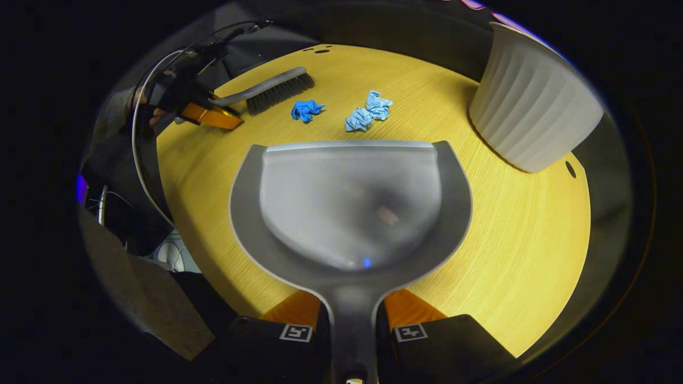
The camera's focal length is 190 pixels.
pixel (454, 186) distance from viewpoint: 0.152 m.
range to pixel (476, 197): 0.196 m.
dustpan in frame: Yes.
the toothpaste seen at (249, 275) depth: Can't see any toothpaste.
